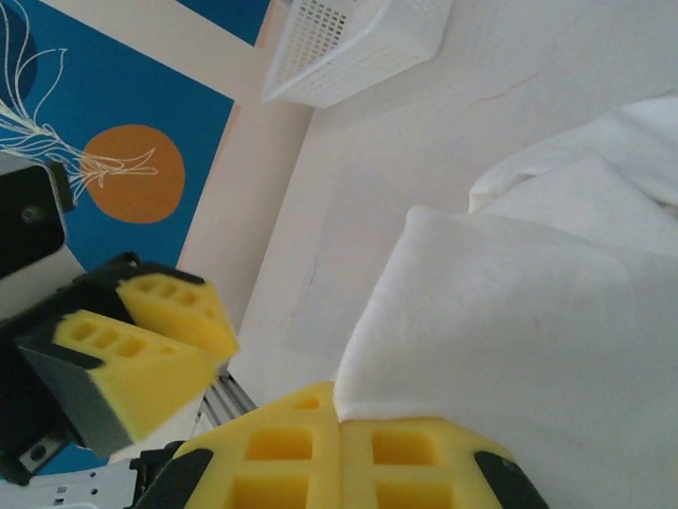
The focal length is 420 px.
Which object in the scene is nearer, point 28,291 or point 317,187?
point 28,291

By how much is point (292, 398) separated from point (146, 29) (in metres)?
0.762

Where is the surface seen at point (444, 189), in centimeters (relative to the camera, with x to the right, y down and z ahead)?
(10.4, -6.3, 40.3)

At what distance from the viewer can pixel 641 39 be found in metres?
0.284

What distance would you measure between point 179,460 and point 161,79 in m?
0.748

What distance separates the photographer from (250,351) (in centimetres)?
67.1

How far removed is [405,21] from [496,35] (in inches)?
3.63

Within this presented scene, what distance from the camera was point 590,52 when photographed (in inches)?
12.35

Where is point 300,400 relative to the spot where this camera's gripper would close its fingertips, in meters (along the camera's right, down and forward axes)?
(-0.009, -0.005, -0.012)

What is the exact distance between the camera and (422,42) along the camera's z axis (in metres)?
0.458

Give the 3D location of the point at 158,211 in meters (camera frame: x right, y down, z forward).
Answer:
(-0.299, -0.072, 0.695)

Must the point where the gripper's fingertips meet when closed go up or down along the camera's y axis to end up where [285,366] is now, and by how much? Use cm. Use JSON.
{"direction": "down", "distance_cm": 11.5}

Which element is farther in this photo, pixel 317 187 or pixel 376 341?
pixel 317 187

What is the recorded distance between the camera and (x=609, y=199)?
0.616ft

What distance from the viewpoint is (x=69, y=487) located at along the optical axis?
1.309ft

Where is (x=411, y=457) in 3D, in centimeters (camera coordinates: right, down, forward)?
(1.3, 3.6, 7.3)

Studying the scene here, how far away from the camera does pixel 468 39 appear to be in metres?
0.443

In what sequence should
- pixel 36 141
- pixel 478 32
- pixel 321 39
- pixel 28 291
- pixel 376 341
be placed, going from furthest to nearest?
1. pixel 321 39
2. pixel 36 141
3. pixel 478 32
4. pixel 28 291
5. pixel 376 341

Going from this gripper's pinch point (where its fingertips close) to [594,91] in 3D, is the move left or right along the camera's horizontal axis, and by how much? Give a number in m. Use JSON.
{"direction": "right", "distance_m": 0.186}

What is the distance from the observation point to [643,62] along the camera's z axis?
0.278 m

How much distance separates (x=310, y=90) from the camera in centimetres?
60.7

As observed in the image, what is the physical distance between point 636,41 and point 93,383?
378 mm

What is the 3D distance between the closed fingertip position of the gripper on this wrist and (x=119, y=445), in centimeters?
11.6

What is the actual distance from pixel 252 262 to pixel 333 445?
28.84 inches

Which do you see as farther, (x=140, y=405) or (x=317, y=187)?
(x=317, y=187)

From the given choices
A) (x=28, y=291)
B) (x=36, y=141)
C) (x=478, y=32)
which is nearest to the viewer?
(x=28, y=291)

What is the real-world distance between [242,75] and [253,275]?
14.35 inches
